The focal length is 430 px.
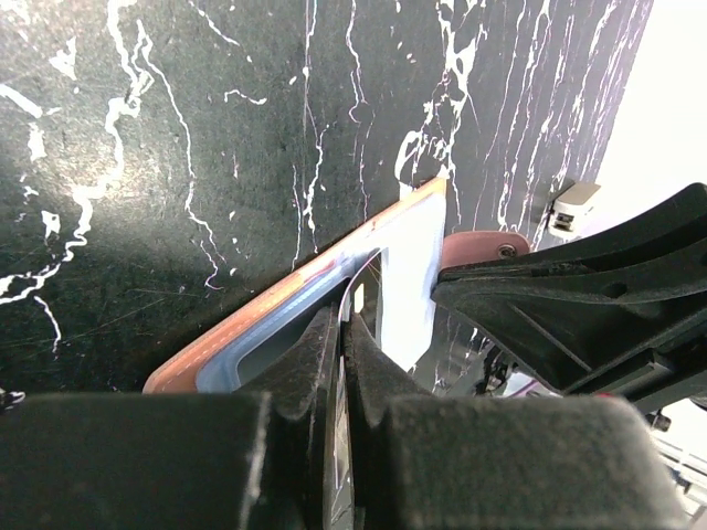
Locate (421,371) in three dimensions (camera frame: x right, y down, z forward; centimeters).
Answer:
(4.9, 6.7, 28.1)

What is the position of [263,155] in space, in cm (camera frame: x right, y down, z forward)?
(-2.2, -3.1, 11.7)

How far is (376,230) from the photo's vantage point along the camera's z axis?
0.565 feet

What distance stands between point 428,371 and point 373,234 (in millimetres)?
153

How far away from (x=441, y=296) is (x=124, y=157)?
17.0 centimetres

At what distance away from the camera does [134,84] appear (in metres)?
0.085

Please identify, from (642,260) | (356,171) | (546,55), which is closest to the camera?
(356,171)

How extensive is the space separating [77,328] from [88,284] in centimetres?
1.0

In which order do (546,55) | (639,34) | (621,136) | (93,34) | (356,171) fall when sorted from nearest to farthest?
1. (93,34)
2. (356,171)
3. (546,55)
4. (639,34)
5. (621,136)

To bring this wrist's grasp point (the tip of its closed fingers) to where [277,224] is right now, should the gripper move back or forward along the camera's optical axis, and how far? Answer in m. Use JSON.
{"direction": "back", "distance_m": 0.019}

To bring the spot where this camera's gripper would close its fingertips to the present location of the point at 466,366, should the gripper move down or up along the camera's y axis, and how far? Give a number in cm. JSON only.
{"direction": "down", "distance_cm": 6.5}

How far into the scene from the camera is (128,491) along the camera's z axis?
3.0 cm

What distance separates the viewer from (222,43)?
0.097 metres

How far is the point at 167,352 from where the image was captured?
4.46 inches

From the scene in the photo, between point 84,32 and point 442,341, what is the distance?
26.3cm

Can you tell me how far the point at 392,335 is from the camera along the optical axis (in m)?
0.211

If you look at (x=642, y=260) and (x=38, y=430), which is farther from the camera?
(x=642, y=260)

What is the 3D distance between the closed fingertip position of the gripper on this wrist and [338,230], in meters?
0.033

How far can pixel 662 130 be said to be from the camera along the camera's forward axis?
1.872 feet

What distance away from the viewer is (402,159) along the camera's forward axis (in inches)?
6.87

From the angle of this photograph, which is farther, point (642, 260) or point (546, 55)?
point (546, 55)

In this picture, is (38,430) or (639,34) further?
(639,34)

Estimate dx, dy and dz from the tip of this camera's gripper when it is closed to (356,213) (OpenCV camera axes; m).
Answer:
(0.006, -0.039, 0.012)

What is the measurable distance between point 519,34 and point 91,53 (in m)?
0.220

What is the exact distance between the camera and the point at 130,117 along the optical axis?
0.284ft

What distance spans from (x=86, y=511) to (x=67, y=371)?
0.078 metres

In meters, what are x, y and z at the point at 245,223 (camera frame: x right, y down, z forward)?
(-0.028, -0.012, 0.120)
